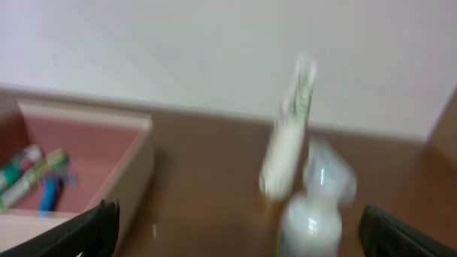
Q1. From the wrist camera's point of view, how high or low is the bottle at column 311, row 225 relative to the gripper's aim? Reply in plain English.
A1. Aligning the fingers with the bottle at column 311, row 225, as seen in the wrist camera, takes a vertical move of 5.6cm down.

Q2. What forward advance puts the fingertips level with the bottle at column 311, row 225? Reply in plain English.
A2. The bottle at column 311, row 225 lies ahead of the gripper tips, along the gripper axis, by 5.6cm.

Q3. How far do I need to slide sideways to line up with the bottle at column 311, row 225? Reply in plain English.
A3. Seen from the wrist camera, the bottle at column 311, row 225 is offset from the fingertips by 5.1cm right.

